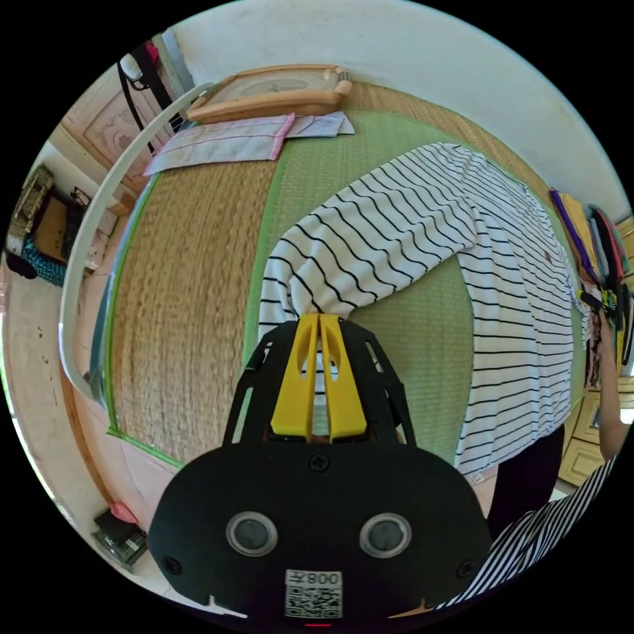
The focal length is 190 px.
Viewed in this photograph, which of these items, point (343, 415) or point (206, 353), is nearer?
point (343, 415)

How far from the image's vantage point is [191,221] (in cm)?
21.9

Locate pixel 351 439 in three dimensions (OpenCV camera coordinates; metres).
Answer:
(0.012, 0.043, 0.061)

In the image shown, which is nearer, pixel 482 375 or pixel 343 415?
pixel 343 415

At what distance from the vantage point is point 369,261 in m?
0.202

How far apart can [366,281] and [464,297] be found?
0.150 m

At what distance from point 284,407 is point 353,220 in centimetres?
22.3

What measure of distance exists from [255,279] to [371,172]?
0.239m

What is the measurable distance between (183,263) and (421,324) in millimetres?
328

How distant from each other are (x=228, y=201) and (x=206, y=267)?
106 millimetres

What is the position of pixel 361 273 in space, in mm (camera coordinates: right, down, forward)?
(47, -54, 199)

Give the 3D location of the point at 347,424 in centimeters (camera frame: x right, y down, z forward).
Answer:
(1.0, 3.7, 6.3)

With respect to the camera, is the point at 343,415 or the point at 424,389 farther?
the point at 424,389

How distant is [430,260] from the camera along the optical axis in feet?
0.671

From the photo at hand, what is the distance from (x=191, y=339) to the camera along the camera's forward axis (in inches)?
8.22

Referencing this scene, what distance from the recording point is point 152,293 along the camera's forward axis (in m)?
0.211

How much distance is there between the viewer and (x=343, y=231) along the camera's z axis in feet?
0.679

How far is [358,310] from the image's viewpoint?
0.207 metres

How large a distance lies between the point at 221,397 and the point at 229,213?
24.8 cm

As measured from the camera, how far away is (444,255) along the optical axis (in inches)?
7.96

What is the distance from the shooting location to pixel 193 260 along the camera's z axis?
0.706 ft
